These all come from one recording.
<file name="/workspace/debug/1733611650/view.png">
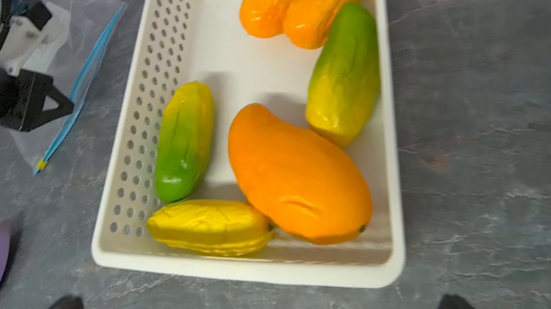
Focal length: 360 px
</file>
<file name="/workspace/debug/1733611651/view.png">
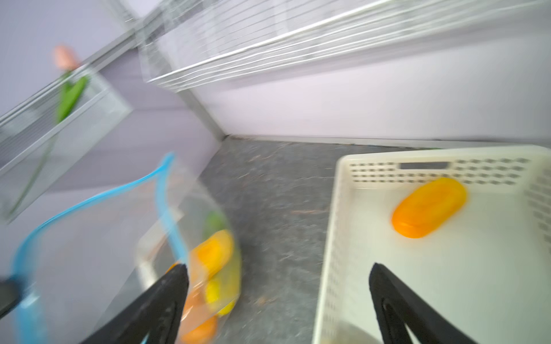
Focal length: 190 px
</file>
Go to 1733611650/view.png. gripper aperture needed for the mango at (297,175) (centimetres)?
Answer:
7.2 centimetres
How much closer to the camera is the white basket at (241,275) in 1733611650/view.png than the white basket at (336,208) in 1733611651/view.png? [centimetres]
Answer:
6.5 centimetres
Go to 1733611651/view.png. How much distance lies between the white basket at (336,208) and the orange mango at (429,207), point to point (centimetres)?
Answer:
12.8 centimetres
